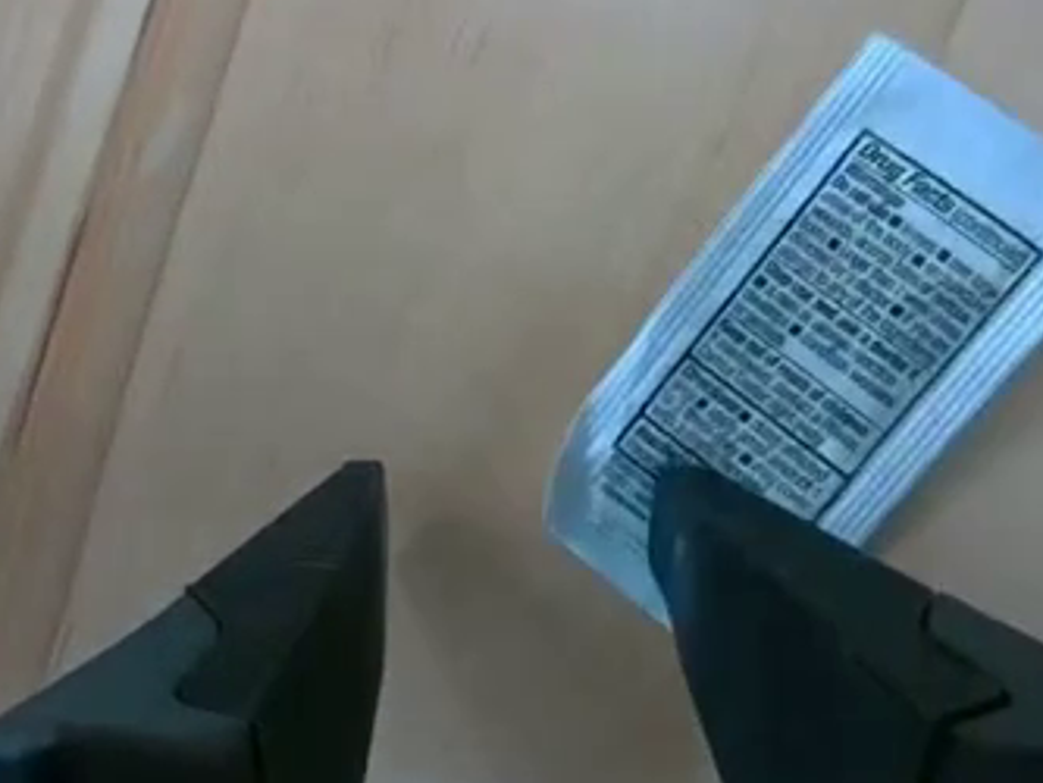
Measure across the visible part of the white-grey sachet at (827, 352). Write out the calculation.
True size ≈ 2.8 cm
Edges: (700, 251), (945, 447)
Size in pixels = √((945 − 700)² + (447 − 251)²) = 314 px
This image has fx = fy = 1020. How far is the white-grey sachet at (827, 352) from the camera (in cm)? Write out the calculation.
Depth = focal length × true size ÷ size in pixels = 1020 × 2.8 ÷ 314 = 9.1 cm
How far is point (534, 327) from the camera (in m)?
0.101
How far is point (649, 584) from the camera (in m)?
0.097
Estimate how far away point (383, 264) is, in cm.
10.4
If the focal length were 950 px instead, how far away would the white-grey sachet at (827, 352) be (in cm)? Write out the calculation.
Depth = focal length × true size ÷ size in pixels = 950 × 2.8 ÷ 314 = 8.5 cm
